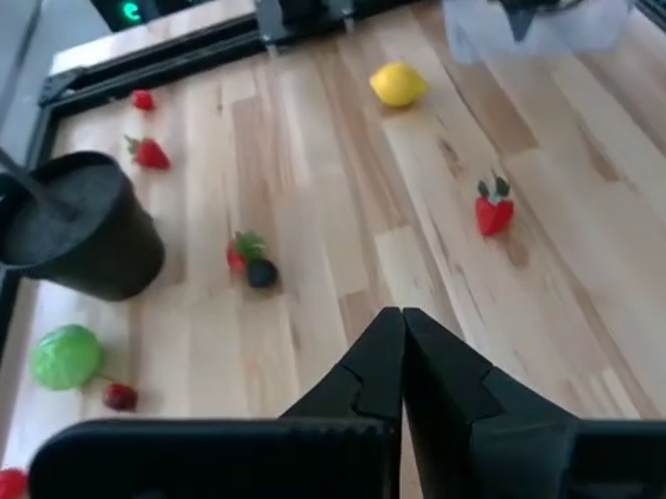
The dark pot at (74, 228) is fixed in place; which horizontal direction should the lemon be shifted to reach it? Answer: Left.
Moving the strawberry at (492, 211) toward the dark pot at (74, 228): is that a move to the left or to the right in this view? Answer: Left.
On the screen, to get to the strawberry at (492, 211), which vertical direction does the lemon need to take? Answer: Down.
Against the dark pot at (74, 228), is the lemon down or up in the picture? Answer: Up.
